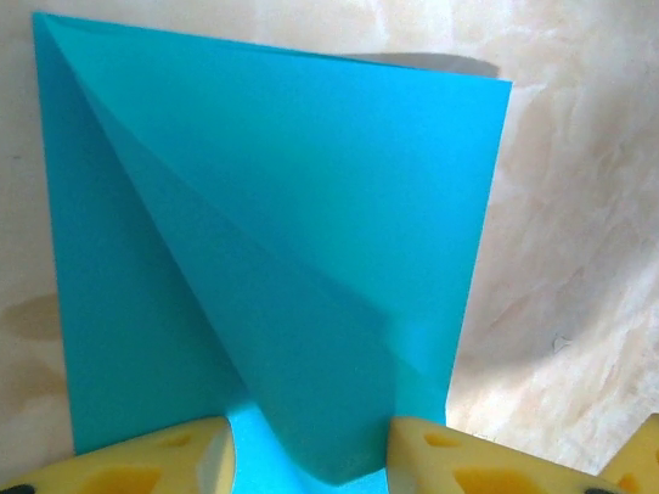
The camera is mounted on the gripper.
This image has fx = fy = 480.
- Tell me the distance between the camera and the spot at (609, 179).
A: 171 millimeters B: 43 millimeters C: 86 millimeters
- A
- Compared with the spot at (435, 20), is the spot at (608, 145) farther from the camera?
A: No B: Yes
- B
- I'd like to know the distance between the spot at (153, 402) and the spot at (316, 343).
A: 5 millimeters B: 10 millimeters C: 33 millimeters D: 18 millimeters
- C
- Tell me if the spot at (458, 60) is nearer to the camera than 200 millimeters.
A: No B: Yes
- B
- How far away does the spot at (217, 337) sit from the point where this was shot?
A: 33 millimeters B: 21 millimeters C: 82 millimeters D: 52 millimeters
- C
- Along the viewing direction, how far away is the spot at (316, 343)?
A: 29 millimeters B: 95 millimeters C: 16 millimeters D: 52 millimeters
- B
